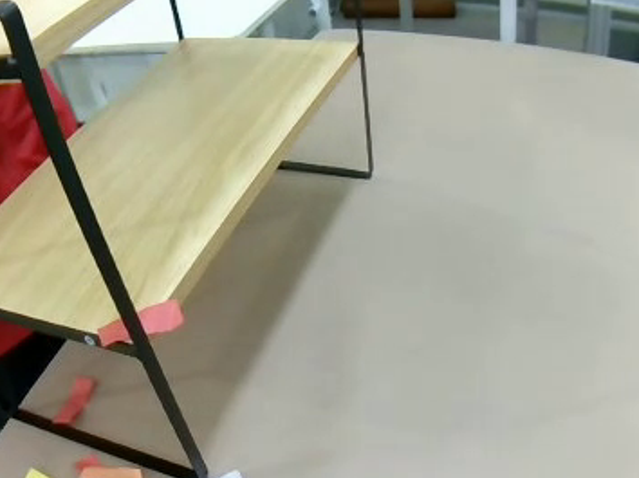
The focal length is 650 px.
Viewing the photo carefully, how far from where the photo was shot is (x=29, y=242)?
0.442m

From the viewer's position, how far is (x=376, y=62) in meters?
0.959

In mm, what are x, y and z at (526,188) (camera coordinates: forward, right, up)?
(694, 225, 59)

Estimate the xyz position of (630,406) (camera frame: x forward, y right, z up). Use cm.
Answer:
(47.0, 25.0, -12.6)

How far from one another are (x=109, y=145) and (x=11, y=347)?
13.95 inches

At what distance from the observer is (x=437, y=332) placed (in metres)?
0.551

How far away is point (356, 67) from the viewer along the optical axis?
3.108 ft

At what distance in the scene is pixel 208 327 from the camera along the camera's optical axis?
58.3 centimetres

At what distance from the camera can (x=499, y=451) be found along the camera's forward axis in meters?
0.455

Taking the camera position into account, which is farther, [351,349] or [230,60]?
[230,60]

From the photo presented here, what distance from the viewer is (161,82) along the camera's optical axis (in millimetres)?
612

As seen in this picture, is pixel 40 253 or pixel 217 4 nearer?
pixel 40 253

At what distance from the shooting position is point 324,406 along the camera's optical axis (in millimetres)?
503

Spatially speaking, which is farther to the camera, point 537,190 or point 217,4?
point 217,4

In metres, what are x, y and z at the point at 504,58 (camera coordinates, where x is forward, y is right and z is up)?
(0.940, 0.277, 0.276)

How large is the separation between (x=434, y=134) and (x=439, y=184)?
0.104 m

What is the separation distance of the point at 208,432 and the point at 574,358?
0.308 metres

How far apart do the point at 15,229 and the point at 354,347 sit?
0.292m

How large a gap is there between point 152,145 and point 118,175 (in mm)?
46

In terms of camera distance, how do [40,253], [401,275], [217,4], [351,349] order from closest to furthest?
[40,253]
[351,349]
[401,275]
[217,4]

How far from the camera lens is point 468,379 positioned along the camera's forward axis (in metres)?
0.510

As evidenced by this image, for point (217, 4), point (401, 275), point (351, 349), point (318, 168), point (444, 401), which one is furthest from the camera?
point (217, 4)

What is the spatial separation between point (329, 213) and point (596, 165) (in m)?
0.319
